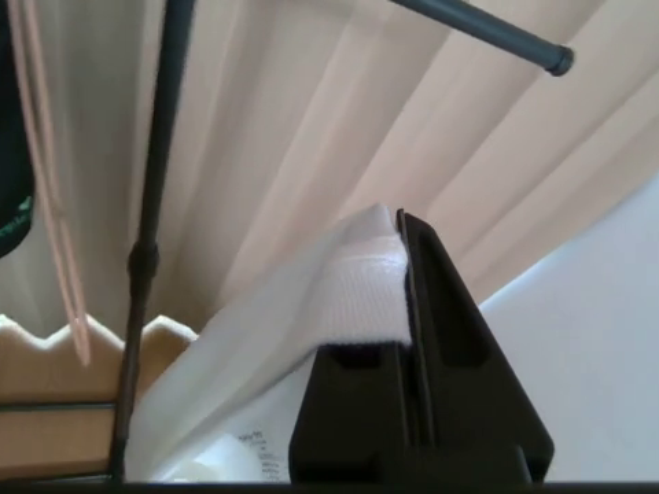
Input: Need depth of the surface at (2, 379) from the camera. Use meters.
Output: approximately 1.115 meters
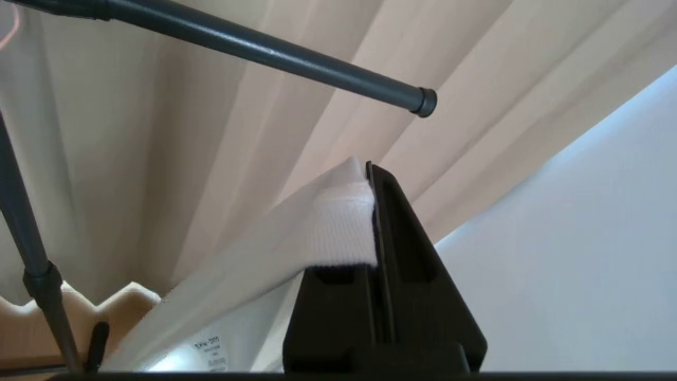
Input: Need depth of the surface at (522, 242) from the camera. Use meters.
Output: approximately 0.904 meters
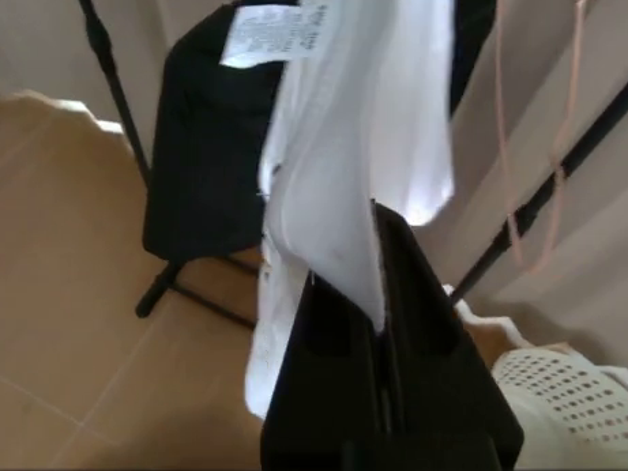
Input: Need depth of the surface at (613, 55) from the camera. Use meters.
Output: approximately 0.640 meters
